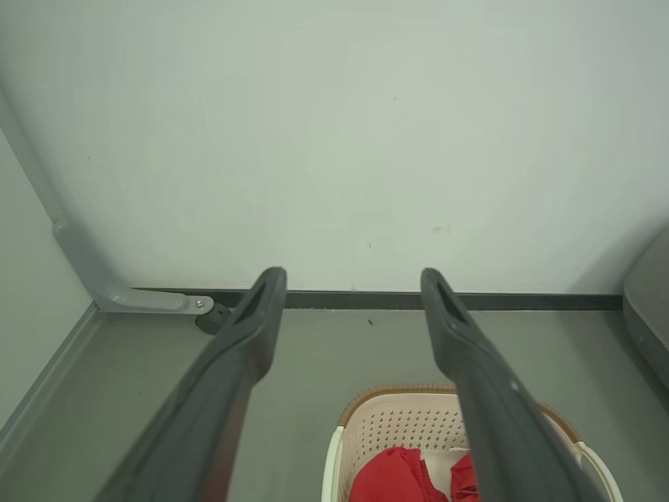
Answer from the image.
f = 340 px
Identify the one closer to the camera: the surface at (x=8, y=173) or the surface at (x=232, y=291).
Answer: the surface at (x=8, y=173)
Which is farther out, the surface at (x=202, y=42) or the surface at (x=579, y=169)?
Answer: the surface at (x=579, y=169)
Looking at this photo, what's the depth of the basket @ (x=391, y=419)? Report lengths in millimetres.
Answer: approximately 434 millimetres
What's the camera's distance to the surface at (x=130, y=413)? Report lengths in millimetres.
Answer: approximately 521 millimetres
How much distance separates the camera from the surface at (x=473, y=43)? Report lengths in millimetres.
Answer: approximately 409 millimetres
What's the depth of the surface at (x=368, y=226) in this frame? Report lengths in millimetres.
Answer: approximately 576 millimetres
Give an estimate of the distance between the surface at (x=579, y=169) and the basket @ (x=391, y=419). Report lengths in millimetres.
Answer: approximately 471 millimetres
